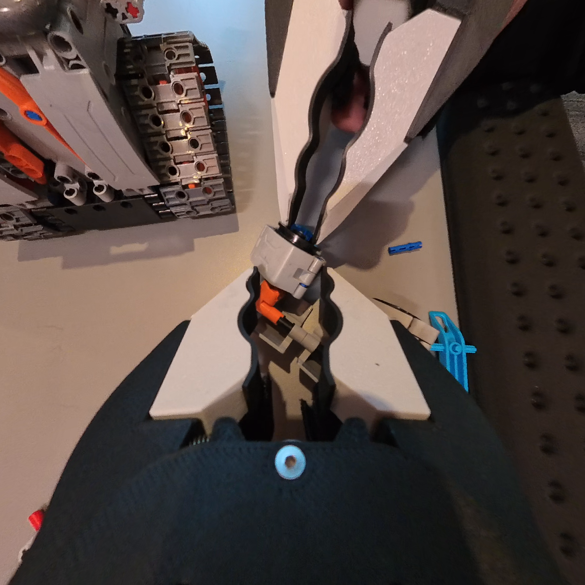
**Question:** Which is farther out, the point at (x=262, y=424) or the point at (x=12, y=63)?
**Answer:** The point at (x=262, y=424).

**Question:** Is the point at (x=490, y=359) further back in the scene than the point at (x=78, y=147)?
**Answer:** Yes

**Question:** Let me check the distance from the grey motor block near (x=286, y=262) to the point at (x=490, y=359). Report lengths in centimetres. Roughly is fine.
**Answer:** Around 14 centimetres.

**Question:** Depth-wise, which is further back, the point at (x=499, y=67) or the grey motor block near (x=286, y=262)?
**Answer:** The point at (x=499, y=67), it's more distant.

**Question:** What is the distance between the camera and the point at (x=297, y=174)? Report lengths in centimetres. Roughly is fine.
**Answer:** Somewhere near 13 centimetres.

